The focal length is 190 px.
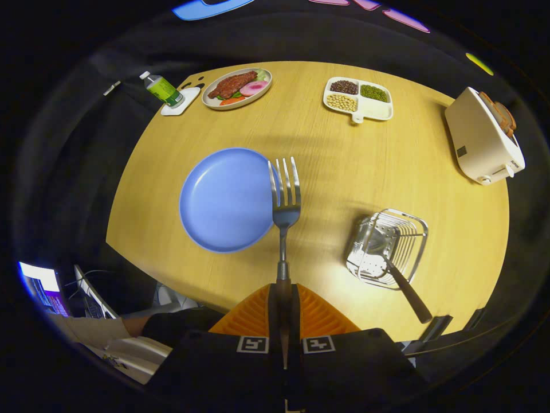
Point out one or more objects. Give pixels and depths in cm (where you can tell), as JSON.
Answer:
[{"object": "fork", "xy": [283, 209], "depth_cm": 16.6}, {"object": "spoon", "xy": [393, 269]}, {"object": "blue plate", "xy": [227, 199], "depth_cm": 33.9}, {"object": "wooden table", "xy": [327, 172], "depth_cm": 31.5}]

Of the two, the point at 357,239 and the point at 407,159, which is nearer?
the point at 357,239

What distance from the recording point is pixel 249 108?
1.302ft

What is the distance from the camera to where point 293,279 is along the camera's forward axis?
285 mm

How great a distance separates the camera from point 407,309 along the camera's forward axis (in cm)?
21.9

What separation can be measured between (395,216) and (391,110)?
26.7 cm

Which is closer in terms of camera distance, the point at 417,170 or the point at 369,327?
the point at 369,327

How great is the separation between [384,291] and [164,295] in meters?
1.470

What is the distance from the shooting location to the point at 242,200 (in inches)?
13.09

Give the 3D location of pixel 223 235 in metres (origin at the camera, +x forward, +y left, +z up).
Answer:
(0.323, 0.092, -0.058)

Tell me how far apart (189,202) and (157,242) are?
0.145 m

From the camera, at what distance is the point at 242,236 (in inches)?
12.38

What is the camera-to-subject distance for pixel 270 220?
303mm

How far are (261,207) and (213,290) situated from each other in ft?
0.667

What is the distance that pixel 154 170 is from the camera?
16.63 inches

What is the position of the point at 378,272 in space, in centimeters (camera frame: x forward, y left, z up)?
(25.0, -16.6, -12.0)

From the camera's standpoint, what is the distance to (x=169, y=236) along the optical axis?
361 millimetres

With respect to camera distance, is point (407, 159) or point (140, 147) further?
point (140, 147)
